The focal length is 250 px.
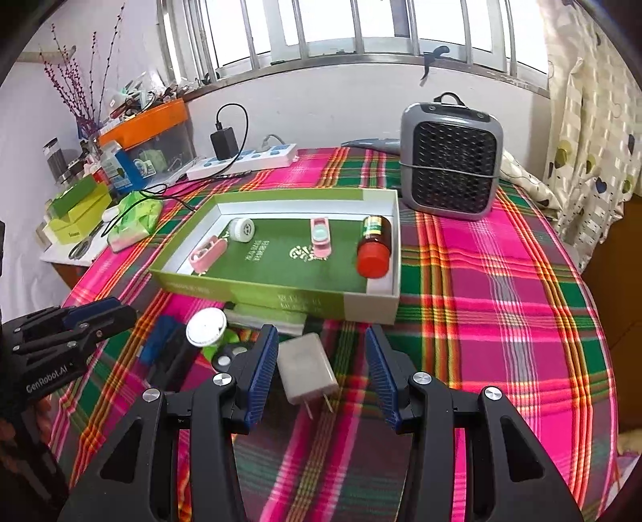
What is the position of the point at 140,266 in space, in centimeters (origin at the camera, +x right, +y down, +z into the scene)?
(-25.0, -0.4, 28.1)

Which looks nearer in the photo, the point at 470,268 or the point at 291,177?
the point at 470,268

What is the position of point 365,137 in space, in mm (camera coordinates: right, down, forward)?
(119, -342, 566)

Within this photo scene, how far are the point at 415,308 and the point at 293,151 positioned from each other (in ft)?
1.28

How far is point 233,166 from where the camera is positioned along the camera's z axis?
0.45 meters

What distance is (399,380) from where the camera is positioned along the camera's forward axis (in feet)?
0.25

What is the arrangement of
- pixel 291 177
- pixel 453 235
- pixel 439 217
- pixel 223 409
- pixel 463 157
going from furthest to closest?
1. pixel 291 177
2. pixel 439 217
3. pixel 453 235
4. pixel 463 157
5. pixel 223 409

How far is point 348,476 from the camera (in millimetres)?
107

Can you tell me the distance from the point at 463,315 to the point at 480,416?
130 millimetres

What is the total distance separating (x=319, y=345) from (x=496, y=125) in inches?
10.49

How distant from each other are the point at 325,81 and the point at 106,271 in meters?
0.62

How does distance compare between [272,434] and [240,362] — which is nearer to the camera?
[240,362]

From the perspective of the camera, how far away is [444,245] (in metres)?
0.23

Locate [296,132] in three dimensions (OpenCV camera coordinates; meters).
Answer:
(-0.061, -0.369, 0.591)

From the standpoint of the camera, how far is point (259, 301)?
19.2 centimetres

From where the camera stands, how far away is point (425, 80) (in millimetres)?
421

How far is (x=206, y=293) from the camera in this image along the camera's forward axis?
0.690 ft

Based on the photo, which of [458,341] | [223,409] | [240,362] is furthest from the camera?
[458,341]

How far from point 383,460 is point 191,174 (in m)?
0.59

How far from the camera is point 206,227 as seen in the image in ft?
0.99

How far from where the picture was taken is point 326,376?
5.47 inches

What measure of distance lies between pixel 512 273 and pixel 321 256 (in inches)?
7.74
